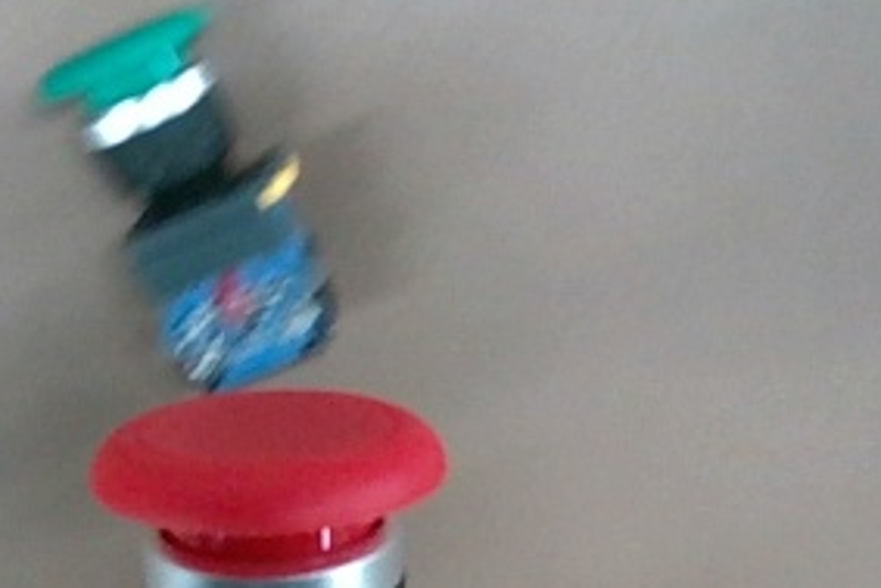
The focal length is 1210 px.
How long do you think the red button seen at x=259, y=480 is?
39 millimetres
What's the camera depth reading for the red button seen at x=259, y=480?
128 millimetres
